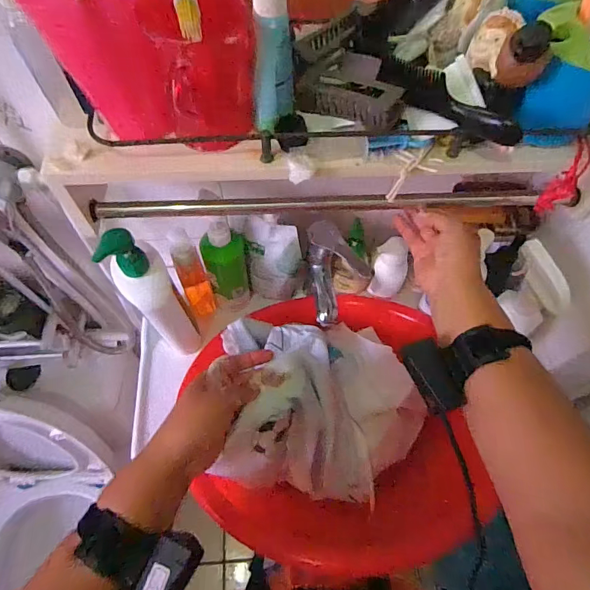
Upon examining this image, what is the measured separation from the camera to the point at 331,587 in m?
0.450

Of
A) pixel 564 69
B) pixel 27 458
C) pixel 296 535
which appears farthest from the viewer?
pixel 27 458

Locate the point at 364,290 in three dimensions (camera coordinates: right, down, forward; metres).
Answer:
(0.123, -0.007, 0.716)

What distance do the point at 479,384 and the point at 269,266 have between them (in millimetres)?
349

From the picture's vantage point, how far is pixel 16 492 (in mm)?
947

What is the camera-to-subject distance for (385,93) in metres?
0.370

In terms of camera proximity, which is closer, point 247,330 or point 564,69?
point 564,69

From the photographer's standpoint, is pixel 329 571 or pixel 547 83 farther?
pixel 329 571

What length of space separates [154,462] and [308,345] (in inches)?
12.31

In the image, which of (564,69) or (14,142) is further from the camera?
(14,142)

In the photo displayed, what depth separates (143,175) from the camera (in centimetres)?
45.6

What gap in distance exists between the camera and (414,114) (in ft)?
1.296

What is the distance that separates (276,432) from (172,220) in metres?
0.293

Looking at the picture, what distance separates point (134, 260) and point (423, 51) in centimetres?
39.2

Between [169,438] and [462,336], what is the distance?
0.285 m

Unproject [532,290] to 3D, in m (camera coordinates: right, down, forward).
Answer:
(0.286, -0.006, 0.486)

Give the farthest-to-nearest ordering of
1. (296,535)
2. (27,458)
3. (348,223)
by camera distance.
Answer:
(27,458) > (348,223) > (296,535)

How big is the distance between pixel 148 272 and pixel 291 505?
36.3 cm

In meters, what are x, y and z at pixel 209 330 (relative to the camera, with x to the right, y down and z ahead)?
(-0.147, 0.061, 0.691)

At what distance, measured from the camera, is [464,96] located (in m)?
0.377

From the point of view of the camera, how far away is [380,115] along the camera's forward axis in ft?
1.230

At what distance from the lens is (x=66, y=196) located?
39.0 cm

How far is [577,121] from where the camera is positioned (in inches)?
15.16
